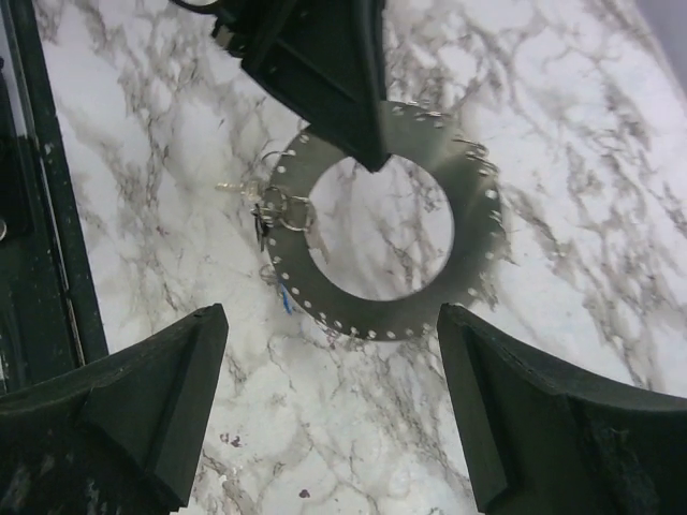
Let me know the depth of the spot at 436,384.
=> Somewhere near 0.416 m.
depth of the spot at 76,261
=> Roughly 0.423 m from the viewpoint.
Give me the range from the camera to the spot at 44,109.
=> It's roughly 0.454 m from the lens.
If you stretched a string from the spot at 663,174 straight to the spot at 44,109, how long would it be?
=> Approximately 0.705 m.
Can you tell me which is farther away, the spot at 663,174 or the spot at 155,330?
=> It would be the spot at 663,174.
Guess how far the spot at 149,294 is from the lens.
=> 0.417 m, roughly.
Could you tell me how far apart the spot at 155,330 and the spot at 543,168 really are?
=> Roughly 0.452 m.
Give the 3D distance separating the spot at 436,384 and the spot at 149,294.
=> 0.299 m or so.
